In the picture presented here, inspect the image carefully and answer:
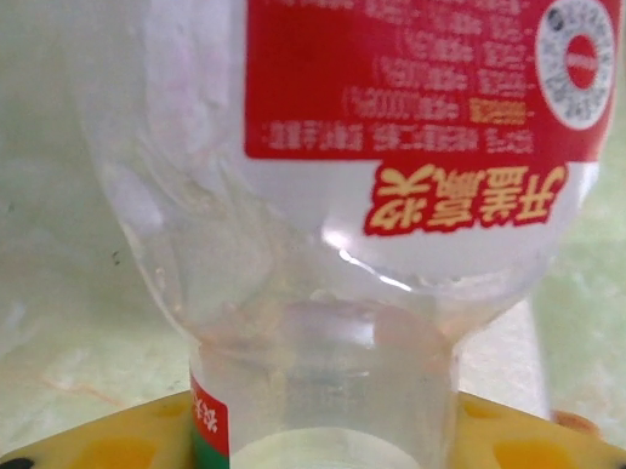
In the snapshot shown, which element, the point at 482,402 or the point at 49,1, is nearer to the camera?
the point at 482,402

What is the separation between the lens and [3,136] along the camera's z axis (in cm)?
12.3

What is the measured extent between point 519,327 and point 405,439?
10.2 cm

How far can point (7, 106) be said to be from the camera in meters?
0.12

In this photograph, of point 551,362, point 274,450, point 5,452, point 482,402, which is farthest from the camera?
point 551,362

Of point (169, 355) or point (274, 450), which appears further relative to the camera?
point (169, 355)

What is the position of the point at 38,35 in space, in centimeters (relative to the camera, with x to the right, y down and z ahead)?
(-7.4, -5.3, 12.7)

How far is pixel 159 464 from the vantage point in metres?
0.06

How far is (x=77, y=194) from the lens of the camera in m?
0.13

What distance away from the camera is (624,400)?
0.27 m

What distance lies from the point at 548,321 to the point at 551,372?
0.03 m

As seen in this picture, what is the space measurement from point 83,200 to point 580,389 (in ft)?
0.83

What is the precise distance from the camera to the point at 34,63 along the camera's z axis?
127mm

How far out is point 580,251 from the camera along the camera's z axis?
24.8 centimetres

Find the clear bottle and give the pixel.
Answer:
(341, 188)

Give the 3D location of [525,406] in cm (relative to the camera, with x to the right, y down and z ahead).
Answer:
(6.2, 5.0, 13.7)

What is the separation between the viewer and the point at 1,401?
0.12 m
